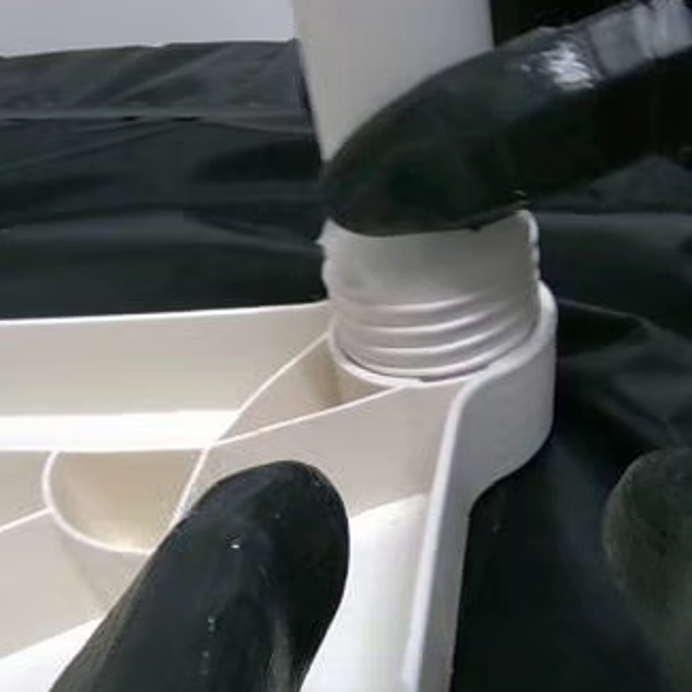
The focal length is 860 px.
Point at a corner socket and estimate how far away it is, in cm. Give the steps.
Position in the image: (438, 332)
Endpoints: (329, 305), (539, 293)
Size in the image = √((539 - 329)² + (305 - 293)²) = 210 px
True size ≈ 4.4 cm
Depth = focal length × true size / size in the image = 860 × 4.4 / 210 = 18.0 cm
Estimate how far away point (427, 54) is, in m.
0.14
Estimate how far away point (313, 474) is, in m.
0.10
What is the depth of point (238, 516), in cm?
8.1
